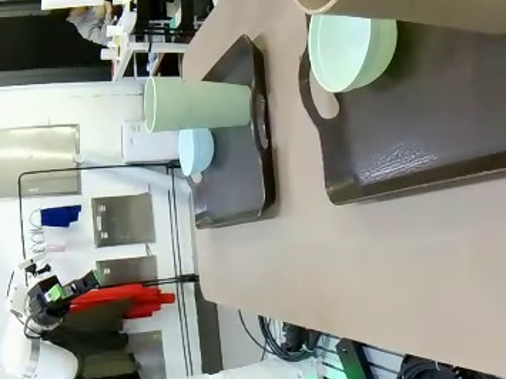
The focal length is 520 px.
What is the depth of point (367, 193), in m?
0.514
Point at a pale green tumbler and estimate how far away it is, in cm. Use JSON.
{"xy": [176, 103], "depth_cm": 72.2}
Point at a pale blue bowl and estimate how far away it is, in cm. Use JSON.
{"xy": [351, 49], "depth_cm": 43.8}
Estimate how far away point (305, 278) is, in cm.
69.6
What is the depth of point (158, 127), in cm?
73.7
